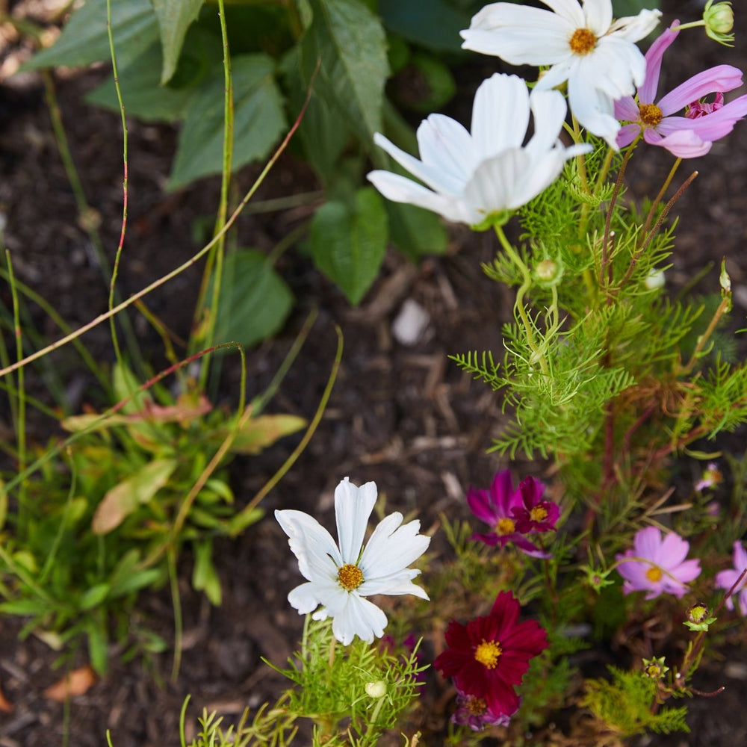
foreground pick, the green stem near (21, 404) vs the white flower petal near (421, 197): The white flower petal.
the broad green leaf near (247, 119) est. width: 53 mm.
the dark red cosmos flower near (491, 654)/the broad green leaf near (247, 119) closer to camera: The dark red cosmos flower.
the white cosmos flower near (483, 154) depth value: 440 mm.
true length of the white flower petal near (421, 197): 39 mm.
